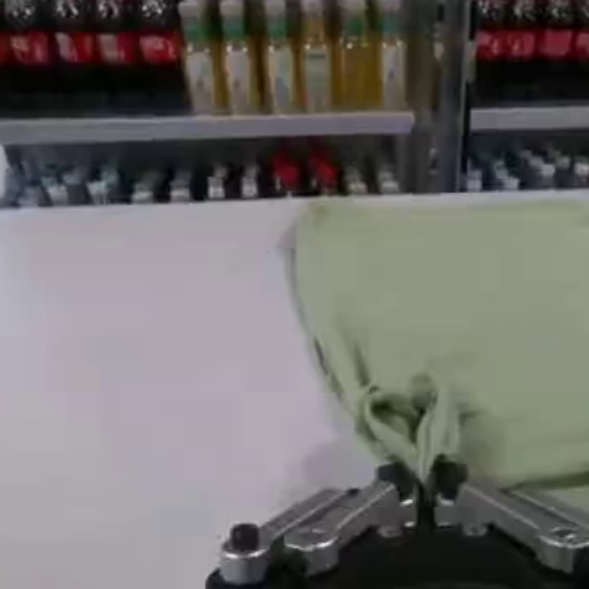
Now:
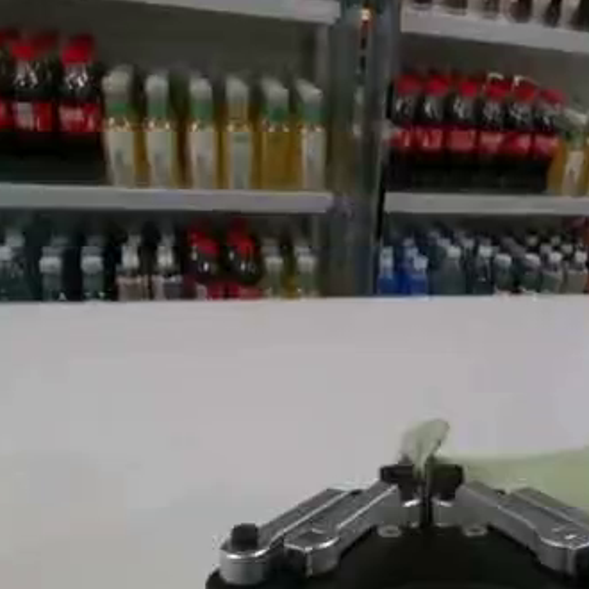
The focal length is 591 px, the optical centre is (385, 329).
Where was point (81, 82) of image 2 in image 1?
[159, 9]
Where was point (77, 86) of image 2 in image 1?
[156, 13]
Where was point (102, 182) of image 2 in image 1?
[186, 113]
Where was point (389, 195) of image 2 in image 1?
[476, 112]
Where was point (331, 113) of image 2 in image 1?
[412, 25]
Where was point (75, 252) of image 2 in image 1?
[165, 186]
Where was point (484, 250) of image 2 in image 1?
[581, 168]
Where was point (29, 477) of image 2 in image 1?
[88, 360]
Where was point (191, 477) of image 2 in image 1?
[247, 363]
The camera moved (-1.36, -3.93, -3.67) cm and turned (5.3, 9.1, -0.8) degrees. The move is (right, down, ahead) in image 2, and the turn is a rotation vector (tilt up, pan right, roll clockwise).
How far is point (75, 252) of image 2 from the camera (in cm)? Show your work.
Match in image 1: (165, 186)
Lens distortion: small
With the camera's turn undone = (165, 186) rotated by (-5.3, -9.1, 0.8) degrees = (58, 230)
Parallax in y = 230 - 252 = -22 px
Pixels from centre = 230 - 329 = -99 px
Depth = (focal length * move down - pixels from centre * move ahead) / parallax = (591 * (-3.93) - (-99) * (-3.67)) / (-22) = (-2322.63 - 363.33) / (-22) = -2685.96 / (-22) = 122.1 cm
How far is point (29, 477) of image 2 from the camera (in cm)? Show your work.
Match in image 1: (88, 360)
Lens distortion: small
With the camera's turn undone = (88, 360) rotated by (-5.3, -9.1, 0.8) degrees = (-46, 416)
Parallax in x = -46 - 29 = -75 px
Pixels from centre = -46 - 385 = -431 px
Depth = (focal length * move right - pixels from centre * move ahead) / parallax = (591 * (-1.36) - (-431) * (-3.67)) / (-75) = (-803.76 - 1581.77) / (-75) = -2385.53 / (-75) = 31.8 cm
